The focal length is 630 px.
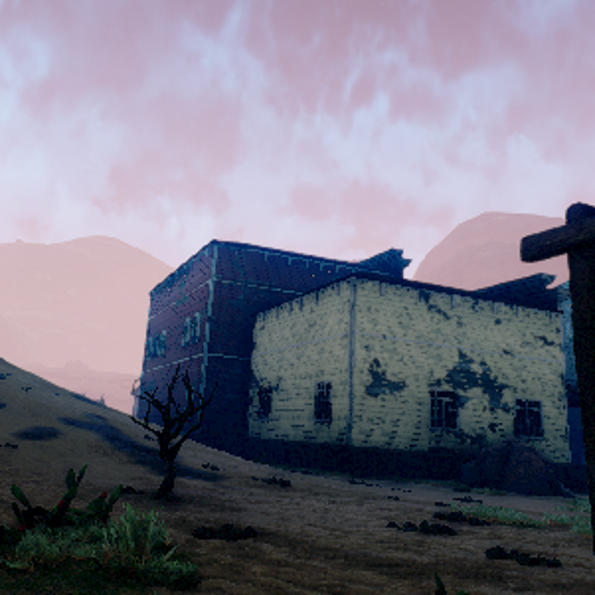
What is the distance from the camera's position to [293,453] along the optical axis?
88.6 ft

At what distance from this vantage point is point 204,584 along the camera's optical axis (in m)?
4.51

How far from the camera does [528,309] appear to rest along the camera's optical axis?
27.5 m

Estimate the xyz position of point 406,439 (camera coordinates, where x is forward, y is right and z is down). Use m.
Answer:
(23.91, 3.82, 5.10)

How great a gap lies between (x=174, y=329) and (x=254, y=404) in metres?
10.5

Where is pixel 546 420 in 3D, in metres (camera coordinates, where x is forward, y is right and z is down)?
(26.85, 9.83, 4.81)

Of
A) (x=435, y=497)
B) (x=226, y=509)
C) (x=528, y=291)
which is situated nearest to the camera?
(x=226, y=509)

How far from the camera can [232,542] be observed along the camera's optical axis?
6281mm

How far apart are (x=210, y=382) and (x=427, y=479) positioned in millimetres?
13525

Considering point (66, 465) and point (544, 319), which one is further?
point (544, 319)

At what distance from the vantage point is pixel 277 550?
20.2 ft

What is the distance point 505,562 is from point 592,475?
4.02 meters

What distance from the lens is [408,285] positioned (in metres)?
24.8

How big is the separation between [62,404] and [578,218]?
55.6ft

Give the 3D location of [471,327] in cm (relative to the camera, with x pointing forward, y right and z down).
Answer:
(2608, 679, 110)

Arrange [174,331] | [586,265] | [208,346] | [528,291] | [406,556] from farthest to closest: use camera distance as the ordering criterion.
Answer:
[174,331] → [208,346] → [528,291] → [406,556] → [586,265]

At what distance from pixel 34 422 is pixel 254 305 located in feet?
65.5

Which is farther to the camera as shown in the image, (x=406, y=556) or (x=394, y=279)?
(x=394, y=279)

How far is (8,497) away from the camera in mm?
8229

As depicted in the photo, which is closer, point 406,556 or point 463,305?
point 406,556

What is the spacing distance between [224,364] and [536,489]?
16759 mm

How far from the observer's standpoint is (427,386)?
24693mm

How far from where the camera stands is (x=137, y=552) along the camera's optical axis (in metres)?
4.53
